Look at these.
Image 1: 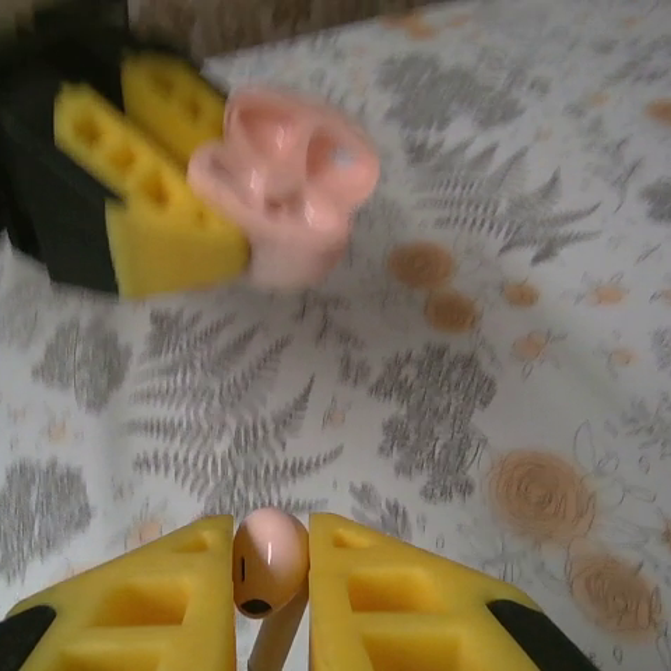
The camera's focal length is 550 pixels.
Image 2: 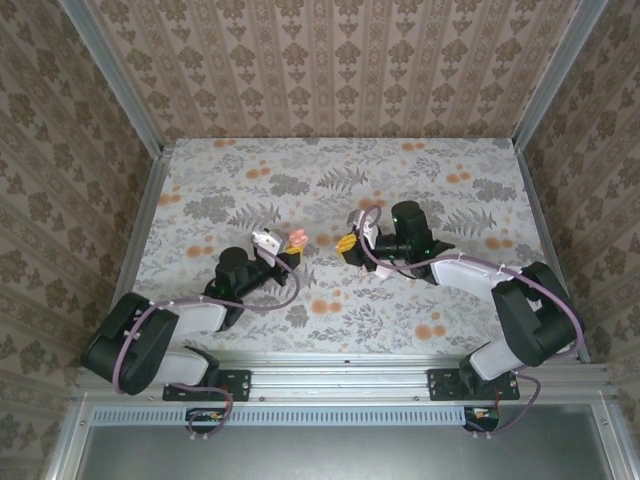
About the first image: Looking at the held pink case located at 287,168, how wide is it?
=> roughly 0.046 m
